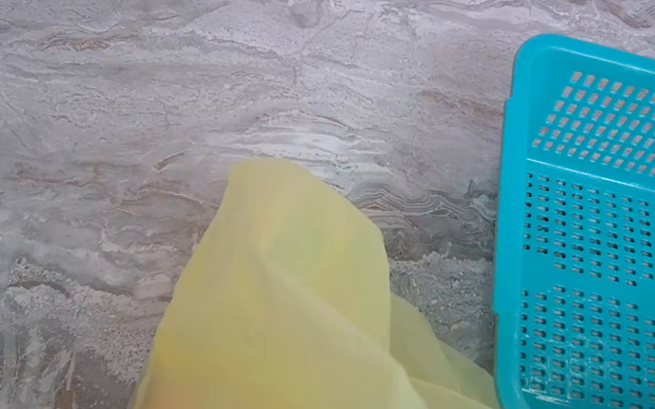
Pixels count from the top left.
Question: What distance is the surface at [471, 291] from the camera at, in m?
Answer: 0.395m

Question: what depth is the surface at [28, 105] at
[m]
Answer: 0.429m

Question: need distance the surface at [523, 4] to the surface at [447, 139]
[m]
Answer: 0.181m

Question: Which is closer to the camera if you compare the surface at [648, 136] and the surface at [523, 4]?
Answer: the surface at [648, 136]

